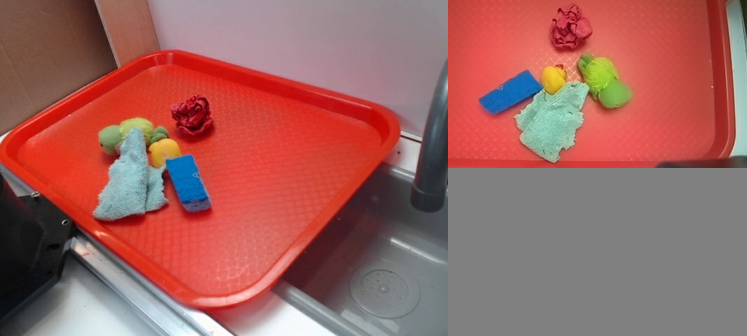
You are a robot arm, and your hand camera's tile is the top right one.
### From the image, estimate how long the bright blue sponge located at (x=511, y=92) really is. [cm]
Approx. 7 cm.

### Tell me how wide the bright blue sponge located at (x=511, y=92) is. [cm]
Approx. 3 cm.

